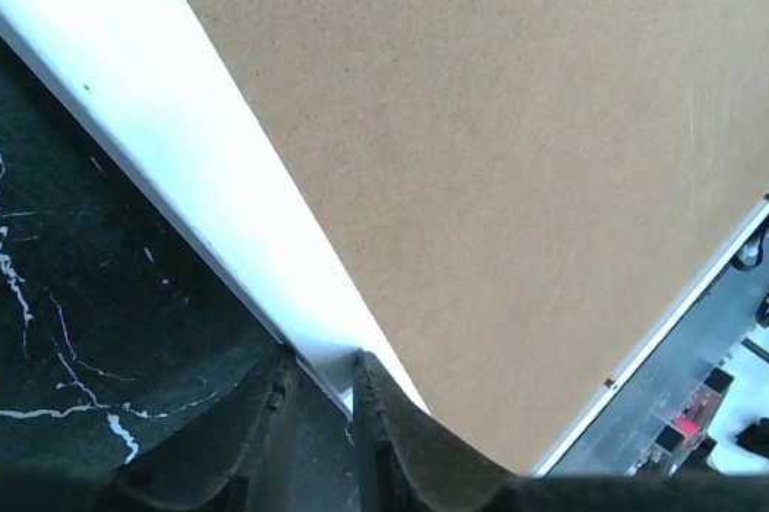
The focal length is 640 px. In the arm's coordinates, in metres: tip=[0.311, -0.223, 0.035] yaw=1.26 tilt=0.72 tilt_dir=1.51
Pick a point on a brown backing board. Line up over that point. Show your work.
Brown backing board: at (538, 92)
Going straight down, the gripper lands at: (321, 356)
Offset right in the picture ≈ 0.063 m
Offset up in the picture ≈ 0.049 m
Picture right, in the arm's axes = (cos(yaw), sin(yaw)) = (cos(1.26), sin(1.26)) = (0.306, 0.952)
Picture up, in the arm's axes = (-sin(yaw), cos(yaw)) = (-0.952, 0.306)
Move = offset right × picture right + offset up × picture up = 0.063 × (0.306, 0.952) + 0.049 × (-0.952, 0.306) = (-0.027, 0.075) m
Goal = tip + move = (0.311, -0.223) + (-0.027, 0.075) = (0.284, -0.148) m
Distance to move = √((-0.027)² + 0.075²) = 0.080 m
Lined up already (within 0.02 m)? 0.080 ≥ 0.02, so no
